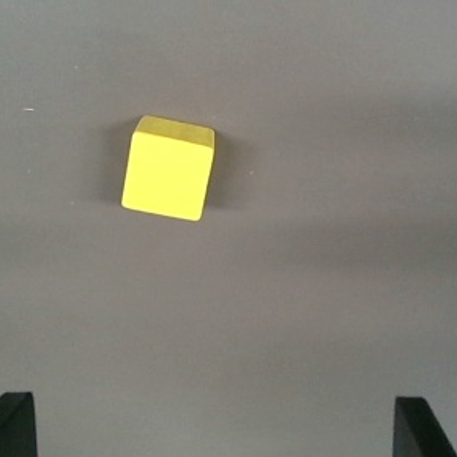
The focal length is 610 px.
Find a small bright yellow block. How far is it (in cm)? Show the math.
Position in the image: (169, 169)
Endpoints: (159, 214), (178, 121)
Size in pixels = sqrt((178 - 159)^2 + (214 - 121)^2) = 95 px
True size ≈ 6.1 cm
Depth = focal length * true size / size in pixels = 610 * 6.1 / 95 = 39.2 cm
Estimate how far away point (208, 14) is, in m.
0.385
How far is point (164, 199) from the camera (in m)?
0.373
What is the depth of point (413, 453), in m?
0.126
